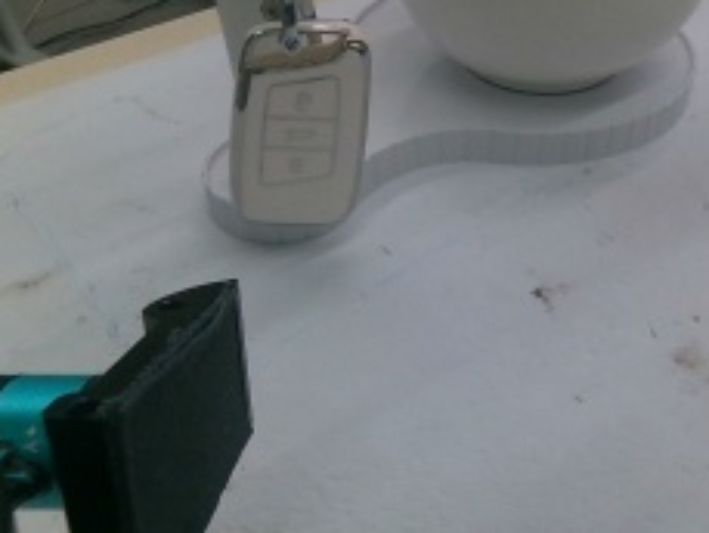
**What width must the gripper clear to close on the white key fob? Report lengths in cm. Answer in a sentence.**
To fit around the white key fob, the fingers should spread 3.9 centimetres.

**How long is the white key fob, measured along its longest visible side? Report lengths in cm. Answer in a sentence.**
The longest visible dimension of the white key fob is 6.3 centimetres.

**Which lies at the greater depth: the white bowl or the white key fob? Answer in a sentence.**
Between the white key fob and the white bowl, the one that lies farther from the camera is the white bowl.

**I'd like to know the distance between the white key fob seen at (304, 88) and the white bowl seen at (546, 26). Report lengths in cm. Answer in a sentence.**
The straight-line distance between the white key fob seen at (304, 88) and the white bowl seen at (546, 26) is 10.0 centimetres.

